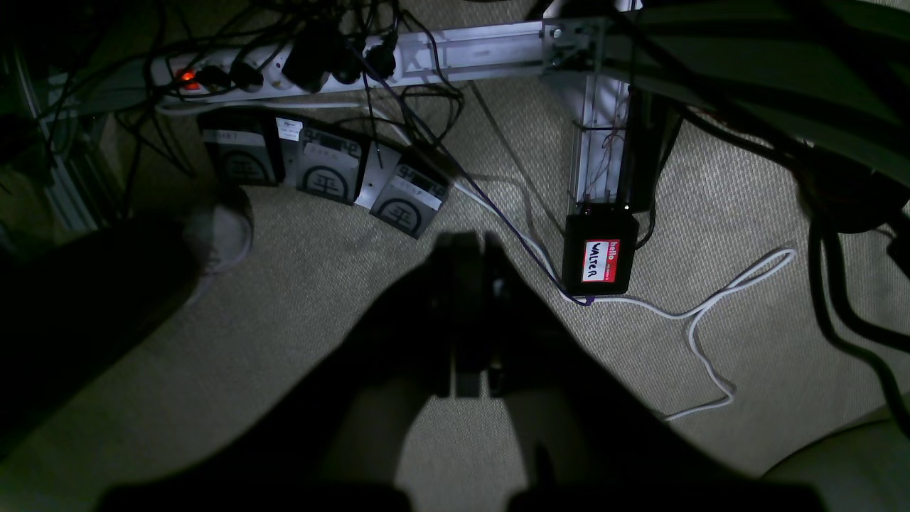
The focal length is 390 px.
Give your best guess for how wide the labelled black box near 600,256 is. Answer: Maybe 9.9cm.
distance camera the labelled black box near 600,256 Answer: Approximately 55.5cm.
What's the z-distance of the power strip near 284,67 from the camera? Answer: 41.2cm from the camera.
